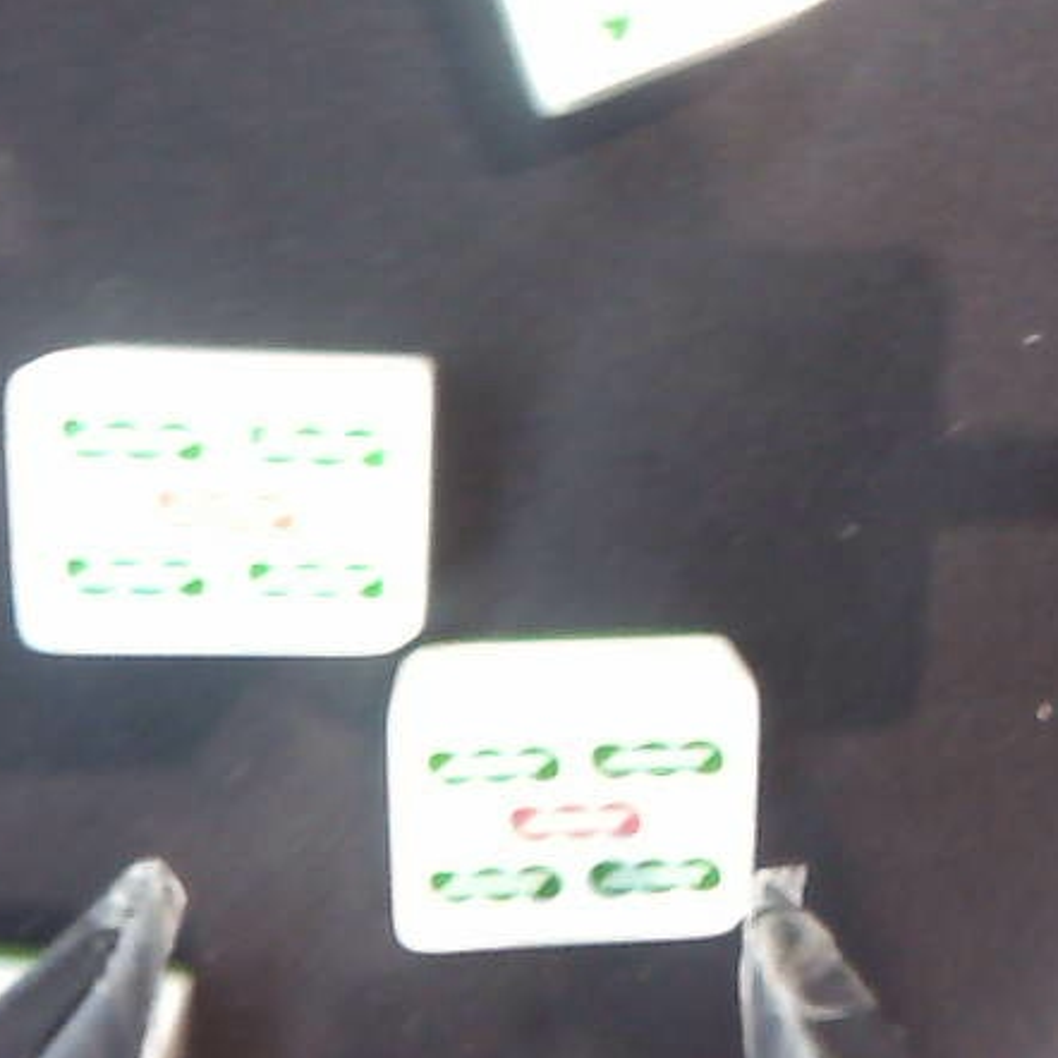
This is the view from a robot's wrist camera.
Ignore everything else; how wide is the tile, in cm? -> 4.6 cm
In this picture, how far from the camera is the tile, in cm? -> 13.3 cm
